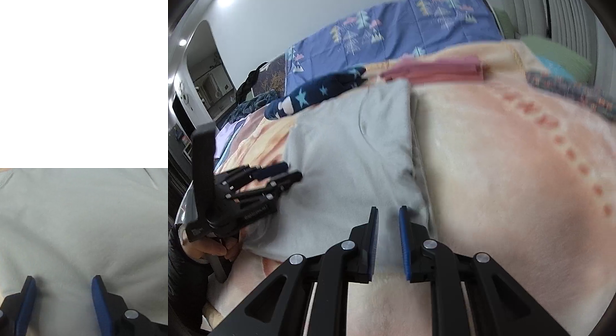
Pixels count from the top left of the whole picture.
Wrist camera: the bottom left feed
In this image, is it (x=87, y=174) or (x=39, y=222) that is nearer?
(x=39, y=222)

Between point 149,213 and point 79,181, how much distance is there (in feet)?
0.270

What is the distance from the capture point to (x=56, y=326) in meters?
0.099

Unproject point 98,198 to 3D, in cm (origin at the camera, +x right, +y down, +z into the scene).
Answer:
(1.4, -5.0, 16.2)

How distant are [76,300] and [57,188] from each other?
120mm

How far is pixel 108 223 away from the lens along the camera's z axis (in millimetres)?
144

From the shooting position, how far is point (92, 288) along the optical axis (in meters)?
0.110

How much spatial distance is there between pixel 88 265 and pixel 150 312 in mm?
54

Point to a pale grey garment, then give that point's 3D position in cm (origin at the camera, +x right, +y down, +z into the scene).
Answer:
[106, 226], at (1.8, -2.0, 14.3)

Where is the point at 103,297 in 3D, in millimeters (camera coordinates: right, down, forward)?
(10, 24, 94)

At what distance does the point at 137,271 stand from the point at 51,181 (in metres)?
0.135

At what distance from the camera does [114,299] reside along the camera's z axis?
9.3 cm

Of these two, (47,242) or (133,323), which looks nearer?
(133,323)

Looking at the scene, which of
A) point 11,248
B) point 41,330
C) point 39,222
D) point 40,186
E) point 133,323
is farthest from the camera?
point 40,186

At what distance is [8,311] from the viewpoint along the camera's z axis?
0.078 m

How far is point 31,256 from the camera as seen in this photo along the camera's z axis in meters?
0.127

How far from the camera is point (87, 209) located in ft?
0.509

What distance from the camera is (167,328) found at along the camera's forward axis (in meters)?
0.076
